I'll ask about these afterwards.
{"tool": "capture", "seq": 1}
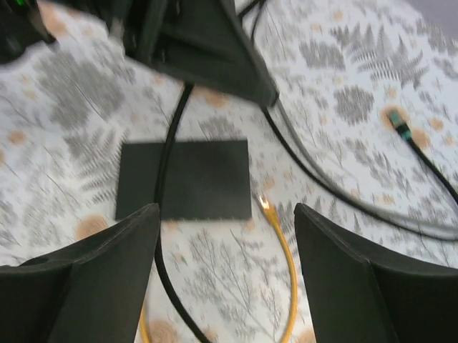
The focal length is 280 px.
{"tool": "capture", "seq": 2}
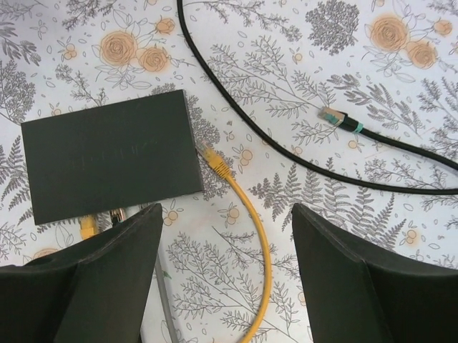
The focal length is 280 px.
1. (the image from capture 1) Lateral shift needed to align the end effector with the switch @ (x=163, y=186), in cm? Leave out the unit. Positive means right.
-7.7
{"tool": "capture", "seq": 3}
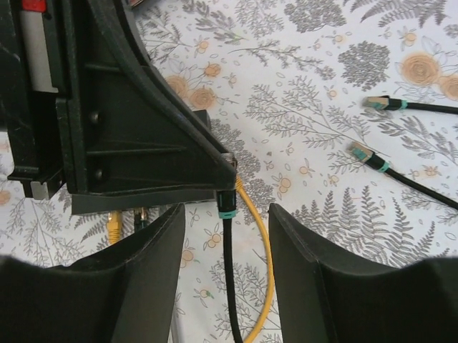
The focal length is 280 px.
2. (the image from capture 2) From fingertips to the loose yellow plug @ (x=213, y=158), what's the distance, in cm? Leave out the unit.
13.0
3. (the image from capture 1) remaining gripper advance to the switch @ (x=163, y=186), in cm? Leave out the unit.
12.2
